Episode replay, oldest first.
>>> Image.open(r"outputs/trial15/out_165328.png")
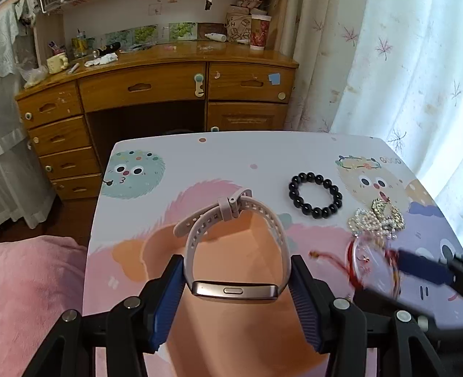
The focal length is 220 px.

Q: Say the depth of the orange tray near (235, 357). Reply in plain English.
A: It's about 16.8 centimetres away.
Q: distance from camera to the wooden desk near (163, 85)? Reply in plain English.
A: The depth is 72.6 centimetres.
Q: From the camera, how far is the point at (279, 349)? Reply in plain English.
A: I'd say 17.4 centimetres.
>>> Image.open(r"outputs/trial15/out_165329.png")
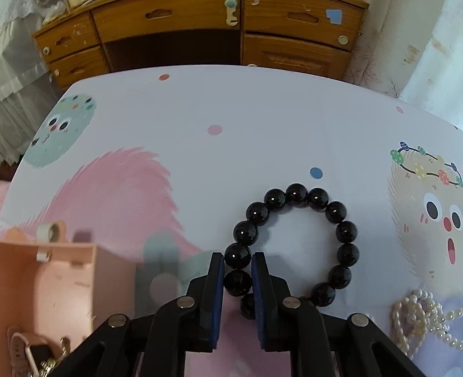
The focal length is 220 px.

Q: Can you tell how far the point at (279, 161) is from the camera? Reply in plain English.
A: It's roughly 17.1 centimetres from the lens.
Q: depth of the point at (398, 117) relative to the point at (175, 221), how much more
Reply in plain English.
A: About 5.8 centimetres further away.
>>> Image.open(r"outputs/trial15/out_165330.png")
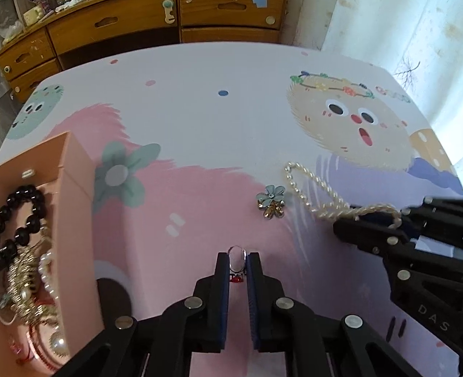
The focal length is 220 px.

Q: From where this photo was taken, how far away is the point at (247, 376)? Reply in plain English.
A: About 10.3 centimetres.
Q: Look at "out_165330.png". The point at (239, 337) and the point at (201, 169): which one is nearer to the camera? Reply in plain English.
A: The point at (239, 337) is nearer the lens.
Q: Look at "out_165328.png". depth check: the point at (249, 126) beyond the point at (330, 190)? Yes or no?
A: yes
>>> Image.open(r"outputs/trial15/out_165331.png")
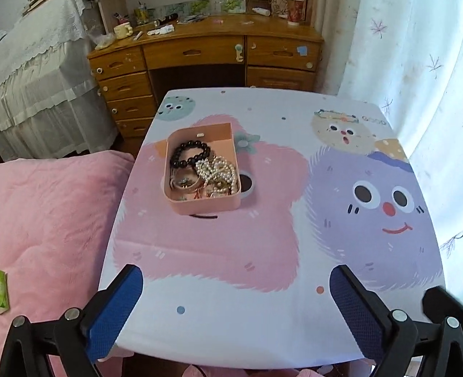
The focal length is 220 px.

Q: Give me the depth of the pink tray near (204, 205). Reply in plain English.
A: About 36.3 centimetres from the camera.
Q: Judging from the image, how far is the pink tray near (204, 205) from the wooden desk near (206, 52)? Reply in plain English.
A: Roughly 85.7 centimetres in a straight line.
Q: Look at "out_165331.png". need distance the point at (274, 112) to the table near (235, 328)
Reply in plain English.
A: Somewhere around 48.7 centimetres.
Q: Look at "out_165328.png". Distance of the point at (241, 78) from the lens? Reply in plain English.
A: 76.0 centimetres, roughly.
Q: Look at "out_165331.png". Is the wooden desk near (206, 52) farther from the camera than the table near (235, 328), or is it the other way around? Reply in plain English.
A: My answer is the wooden desk.
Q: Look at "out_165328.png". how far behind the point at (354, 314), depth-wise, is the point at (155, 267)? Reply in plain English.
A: It's 13.9 centimetres farther away.
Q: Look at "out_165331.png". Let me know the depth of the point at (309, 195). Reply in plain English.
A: Its depth is about 39.8 centimetres.
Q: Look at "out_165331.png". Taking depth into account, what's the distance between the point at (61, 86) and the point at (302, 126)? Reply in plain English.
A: Around 128.4 centimetres, point to point.
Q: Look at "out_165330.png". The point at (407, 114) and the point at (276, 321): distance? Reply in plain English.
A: Approximately 35.4 centimetres.
